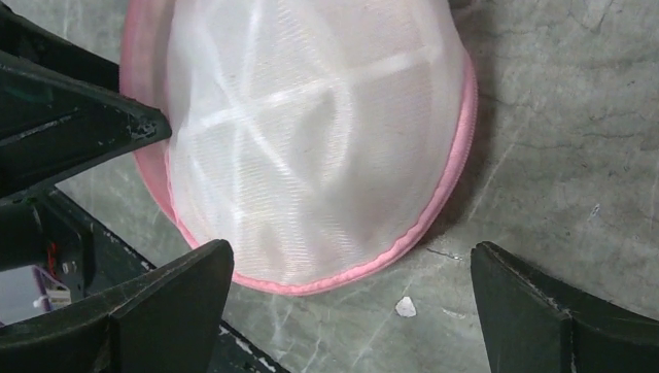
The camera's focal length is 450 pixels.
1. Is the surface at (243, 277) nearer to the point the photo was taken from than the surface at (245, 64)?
no
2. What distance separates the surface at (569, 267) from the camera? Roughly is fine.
Looking through the camera, the surface at (569, 267) is about 14 cm away.
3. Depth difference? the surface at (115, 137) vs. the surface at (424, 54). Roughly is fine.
Along the depth axis, the surface at (115, 137) lies beyond the surface at (424, 54) by 8 cm.
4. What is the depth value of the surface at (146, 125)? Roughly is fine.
The surface at (146, 125) lies at roughly 22 cm from the camera.
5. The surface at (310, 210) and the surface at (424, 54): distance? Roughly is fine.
The surface at (310, 210) and the surface at (424, 54) sit about 7 cm from each other.
